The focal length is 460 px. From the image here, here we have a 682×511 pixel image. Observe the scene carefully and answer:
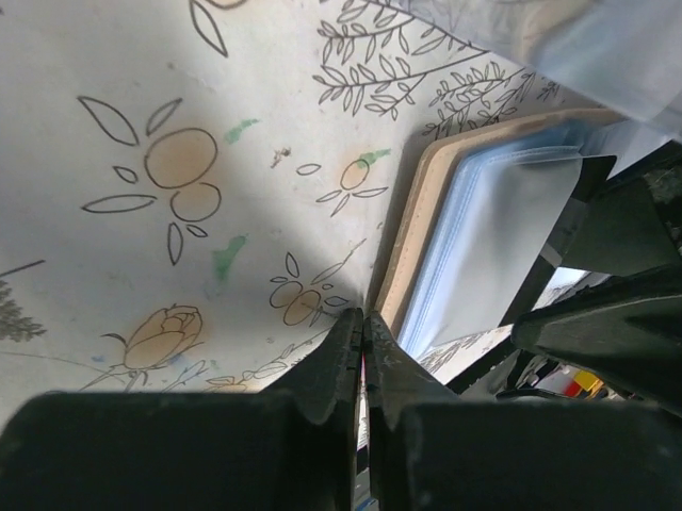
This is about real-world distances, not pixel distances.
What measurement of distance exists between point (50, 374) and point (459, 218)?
108mm

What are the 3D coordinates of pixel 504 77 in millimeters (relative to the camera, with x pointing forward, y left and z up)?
(125, -45, 50)

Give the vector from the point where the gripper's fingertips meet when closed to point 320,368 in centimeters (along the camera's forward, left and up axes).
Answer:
(-5.7, 1.1, -0.2)

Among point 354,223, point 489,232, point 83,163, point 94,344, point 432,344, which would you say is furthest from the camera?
point 432,344

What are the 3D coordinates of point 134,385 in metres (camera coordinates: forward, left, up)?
(0.108, 0.048, -0.030)

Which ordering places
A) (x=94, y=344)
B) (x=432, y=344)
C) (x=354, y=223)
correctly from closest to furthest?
(x=94, y=344) < (x=354, y=223) < (x=432, y=344)

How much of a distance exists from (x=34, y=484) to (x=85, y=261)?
5.8 cm

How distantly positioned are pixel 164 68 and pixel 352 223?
0.062 m

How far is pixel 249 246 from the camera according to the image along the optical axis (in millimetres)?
104

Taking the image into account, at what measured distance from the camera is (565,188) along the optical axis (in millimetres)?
162

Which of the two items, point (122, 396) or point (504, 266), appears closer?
point (122, 396)

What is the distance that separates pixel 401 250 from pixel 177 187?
0.069 m

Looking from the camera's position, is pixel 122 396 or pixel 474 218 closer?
pixel 122 396

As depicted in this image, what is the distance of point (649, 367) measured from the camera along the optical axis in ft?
0.444

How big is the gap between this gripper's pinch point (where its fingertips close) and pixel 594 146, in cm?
10.6

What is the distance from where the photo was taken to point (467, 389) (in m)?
0.304

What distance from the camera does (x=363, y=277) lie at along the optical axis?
5.56 inches

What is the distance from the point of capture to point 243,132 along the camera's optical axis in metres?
0.086

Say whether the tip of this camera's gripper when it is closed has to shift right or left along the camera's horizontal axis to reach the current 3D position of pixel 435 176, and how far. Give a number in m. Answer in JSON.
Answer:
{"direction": "right", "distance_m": 0.019}

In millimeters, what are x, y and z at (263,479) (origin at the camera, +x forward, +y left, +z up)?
(32, 5, -16)

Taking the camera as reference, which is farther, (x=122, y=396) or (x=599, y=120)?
(x=599, y=120)

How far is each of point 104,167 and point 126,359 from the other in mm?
46

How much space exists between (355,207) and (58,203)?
6.6 centimetres

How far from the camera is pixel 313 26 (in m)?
0.081

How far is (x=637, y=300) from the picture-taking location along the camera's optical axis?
121 mm

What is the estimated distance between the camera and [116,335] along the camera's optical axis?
0.096 m

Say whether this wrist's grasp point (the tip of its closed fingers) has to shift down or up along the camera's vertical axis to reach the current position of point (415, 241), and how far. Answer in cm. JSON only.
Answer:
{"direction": "up", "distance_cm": 2.5}
